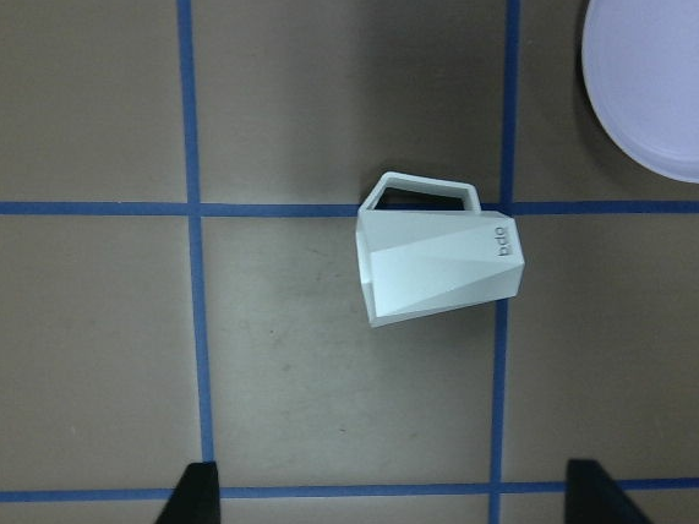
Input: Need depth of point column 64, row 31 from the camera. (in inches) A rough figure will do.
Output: approximately 16 inches
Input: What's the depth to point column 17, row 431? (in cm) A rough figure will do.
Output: approximately 46 centimetres
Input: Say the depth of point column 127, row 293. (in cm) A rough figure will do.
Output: approximately 45 centimetres
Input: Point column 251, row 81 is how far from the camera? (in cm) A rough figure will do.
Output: approximately 41 centimetres
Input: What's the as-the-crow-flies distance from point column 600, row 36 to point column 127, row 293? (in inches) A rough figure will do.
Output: approximately 16 inches
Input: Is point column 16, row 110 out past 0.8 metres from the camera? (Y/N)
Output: N
